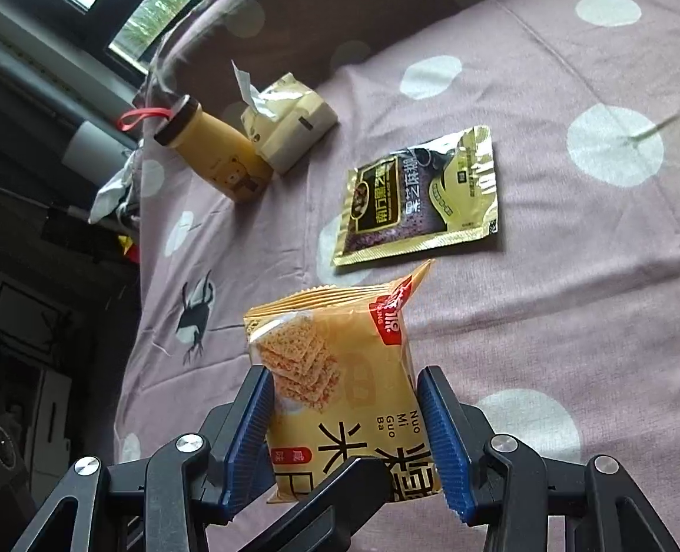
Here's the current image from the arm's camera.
d(the bag @ column 347, row 385, the point at column 291, row 488): 4.3cm.
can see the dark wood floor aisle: No.
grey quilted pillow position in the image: Not in view.
the point at column 352, row 236 camera depth: 26.7cm.
